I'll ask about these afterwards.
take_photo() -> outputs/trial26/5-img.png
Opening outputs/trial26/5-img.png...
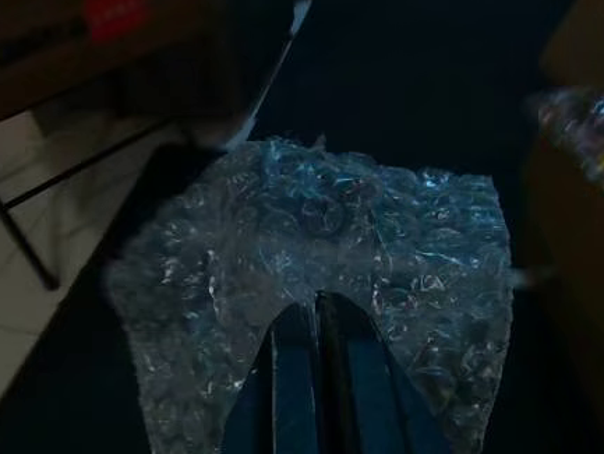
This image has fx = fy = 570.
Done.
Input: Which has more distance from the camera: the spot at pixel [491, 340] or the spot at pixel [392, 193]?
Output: the spot at pixel [392, 193]
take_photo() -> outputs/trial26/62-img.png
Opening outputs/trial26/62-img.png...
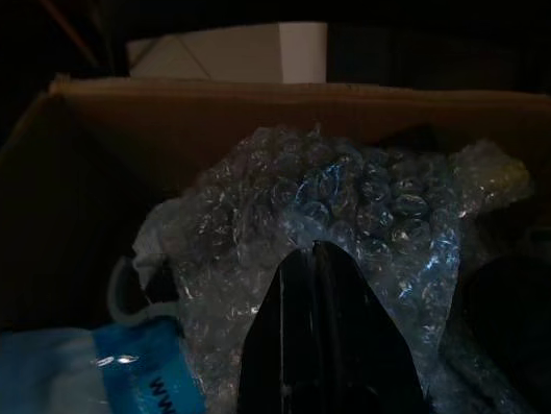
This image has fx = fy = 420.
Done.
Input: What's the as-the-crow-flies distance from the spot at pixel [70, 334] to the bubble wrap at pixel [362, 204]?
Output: approximately 11.8 inches
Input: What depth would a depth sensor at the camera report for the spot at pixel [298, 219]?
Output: approximately 4.9 inches
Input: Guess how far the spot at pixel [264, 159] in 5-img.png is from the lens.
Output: approximately 5.6 inches
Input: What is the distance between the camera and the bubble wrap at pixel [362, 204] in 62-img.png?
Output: approximately 5.1 inches
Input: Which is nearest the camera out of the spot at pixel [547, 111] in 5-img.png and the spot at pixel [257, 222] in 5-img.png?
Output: the spot at pixel [257, 222] in 5-img.png
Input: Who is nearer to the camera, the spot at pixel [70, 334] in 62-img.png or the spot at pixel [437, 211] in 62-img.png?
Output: the spot at pixel [437, 211] in 62-img.png
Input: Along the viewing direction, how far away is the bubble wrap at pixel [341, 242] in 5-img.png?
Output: approximately 5.2 inches
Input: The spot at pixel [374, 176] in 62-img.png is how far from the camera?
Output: approximately 5.4 inches
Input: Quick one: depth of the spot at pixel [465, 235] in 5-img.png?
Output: approximately 5.4 inches
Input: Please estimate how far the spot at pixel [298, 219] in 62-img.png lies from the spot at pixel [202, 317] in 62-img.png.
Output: approximately 1.7 inches
